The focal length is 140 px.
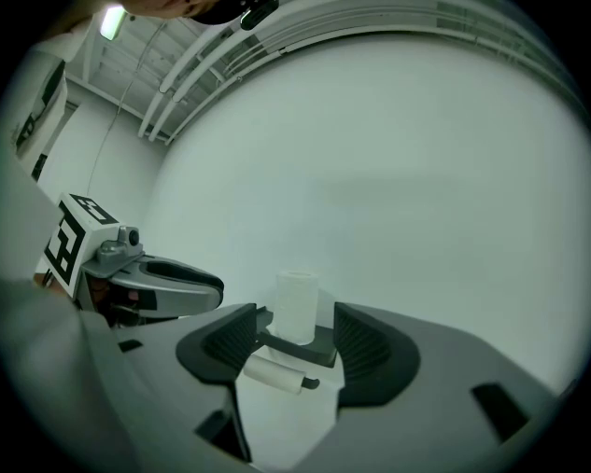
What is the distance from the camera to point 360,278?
0.227 meters

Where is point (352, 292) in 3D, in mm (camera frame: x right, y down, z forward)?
(100, 98, 228)

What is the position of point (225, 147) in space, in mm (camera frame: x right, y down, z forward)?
(-306, -388, 518)

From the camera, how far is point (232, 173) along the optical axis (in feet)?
1.452

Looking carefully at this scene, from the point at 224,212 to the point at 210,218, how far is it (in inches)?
3.05

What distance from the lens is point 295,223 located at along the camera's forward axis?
0.988 ft

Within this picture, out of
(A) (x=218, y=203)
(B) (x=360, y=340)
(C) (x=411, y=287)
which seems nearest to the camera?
(B) (x=360, y=340)

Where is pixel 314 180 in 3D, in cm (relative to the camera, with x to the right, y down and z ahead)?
(4.2, -12.6, 30.2)

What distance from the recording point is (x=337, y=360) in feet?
0.680

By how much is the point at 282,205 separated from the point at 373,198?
197 millimetres

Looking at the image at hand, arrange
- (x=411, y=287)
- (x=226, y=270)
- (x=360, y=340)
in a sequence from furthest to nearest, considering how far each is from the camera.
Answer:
(x=226, y=270) → (x=411, y=287) → (x=360, y=340)

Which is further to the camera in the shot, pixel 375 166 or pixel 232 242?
pixel 232 242

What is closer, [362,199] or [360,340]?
[360,340]

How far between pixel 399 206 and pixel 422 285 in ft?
0.471

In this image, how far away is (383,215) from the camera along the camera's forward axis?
230 millimetres

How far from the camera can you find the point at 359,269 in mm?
231

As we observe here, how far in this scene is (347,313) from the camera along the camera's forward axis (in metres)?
0.079

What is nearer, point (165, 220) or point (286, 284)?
point (286, 284)

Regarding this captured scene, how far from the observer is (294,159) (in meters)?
0.338

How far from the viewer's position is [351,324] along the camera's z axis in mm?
73

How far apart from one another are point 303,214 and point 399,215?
0.608 feet

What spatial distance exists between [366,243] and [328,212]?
3.76 inches
